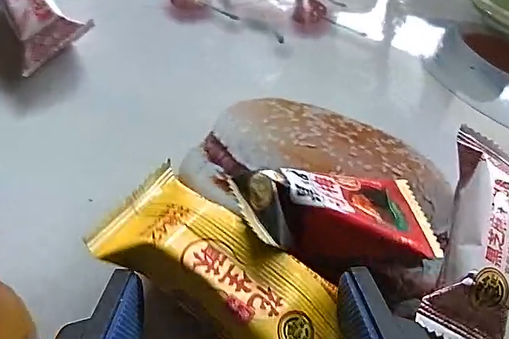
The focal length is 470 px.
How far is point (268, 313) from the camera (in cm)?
11.0
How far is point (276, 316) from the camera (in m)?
0.111
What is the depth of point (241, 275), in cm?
11.5
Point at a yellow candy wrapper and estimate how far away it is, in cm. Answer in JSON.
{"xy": [270, 308], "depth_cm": 11.1}
